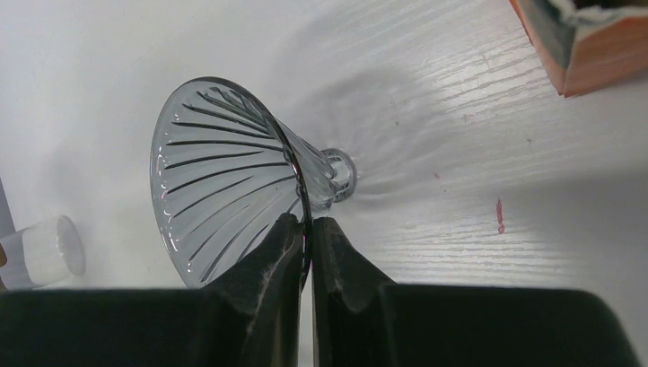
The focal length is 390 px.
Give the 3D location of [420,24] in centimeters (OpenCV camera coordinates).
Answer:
(4.6, -7.6, 18.4)

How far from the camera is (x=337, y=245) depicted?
0.365ft

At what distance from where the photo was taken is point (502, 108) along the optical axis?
0.170m

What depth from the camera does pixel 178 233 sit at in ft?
0.650

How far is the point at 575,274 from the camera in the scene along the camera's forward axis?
166 mm

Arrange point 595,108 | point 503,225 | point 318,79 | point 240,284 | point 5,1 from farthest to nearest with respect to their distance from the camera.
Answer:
point 5,1, point 318,79, point 503,225, point 595,108, point 240,284

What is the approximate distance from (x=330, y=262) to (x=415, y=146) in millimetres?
116

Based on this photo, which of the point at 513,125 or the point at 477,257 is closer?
the point at 513,125

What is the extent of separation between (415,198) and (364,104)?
0.057 meters

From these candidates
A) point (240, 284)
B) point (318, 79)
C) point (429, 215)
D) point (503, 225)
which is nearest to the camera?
point (240, 284)

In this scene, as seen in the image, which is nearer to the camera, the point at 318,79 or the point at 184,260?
the point at 184,260

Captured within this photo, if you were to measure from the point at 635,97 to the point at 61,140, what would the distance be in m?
0.548

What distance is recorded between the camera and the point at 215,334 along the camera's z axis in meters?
0.040

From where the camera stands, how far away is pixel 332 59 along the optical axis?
21.7 centimetres

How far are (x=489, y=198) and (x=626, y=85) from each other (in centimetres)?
6.7

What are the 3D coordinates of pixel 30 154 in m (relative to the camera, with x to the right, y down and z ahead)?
(-0.431, -0.042, 0.551)

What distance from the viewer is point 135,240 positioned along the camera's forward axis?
15.68 inches

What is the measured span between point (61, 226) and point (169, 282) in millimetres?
249

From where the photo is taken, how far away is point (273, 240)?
11.4 cm

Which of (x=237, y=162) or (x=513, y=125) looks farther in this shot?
(x=237, y=162)

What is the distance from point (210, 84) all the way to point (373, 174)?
0.100 metres

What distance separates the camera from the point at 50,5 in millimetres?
419

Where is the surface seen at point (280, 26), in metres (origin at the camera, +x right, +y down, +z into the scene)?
(-0.026, -0.096, 0.233)
